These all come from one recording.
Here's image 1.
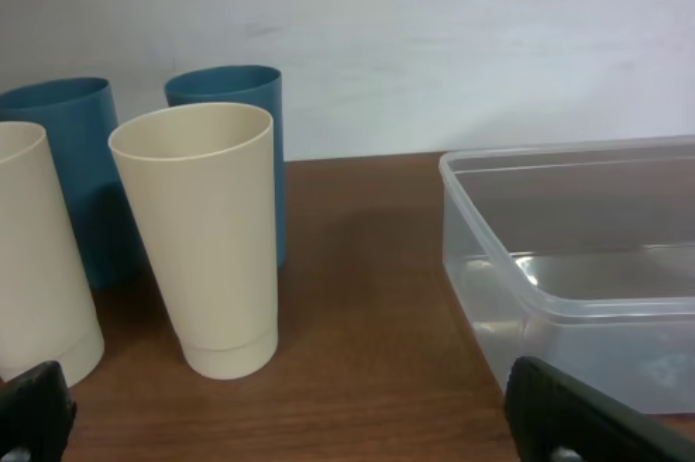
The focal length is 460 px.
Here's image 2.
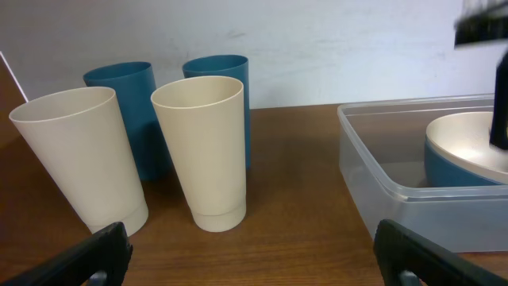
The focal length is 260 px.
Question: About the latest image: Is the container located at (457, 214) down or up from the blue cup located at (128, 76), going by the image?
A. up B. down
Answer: B. down

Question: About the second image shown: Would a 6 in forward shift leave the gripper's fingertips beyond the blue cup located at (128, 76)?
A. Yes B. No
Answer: B. No

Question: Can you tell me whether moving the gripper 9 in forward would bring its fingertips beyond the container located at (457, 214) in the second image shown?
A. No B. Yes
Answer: B. Yes

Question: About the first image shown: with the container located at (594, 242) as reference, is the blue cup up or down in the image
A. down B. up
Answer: B. up

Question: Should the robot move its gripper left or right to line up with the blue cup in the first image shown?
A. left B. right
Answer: A. left

